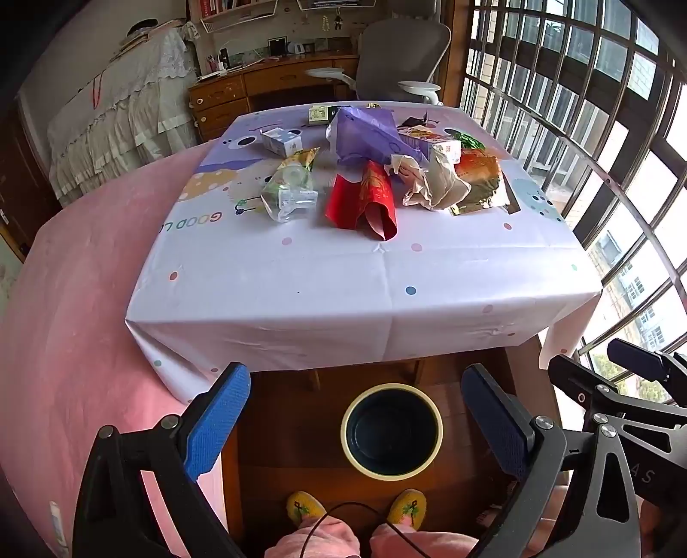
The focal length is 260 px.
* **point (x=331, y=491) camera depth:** 69 cm
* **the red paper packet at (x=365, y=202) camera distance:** 32 cm
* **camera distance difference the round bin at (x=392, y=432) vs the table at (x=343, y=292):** 46 cm
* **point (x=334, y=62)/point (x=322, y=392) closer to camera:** point (x=322, y=392)
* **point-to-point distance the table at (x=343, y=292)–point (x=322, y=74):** 152 cm
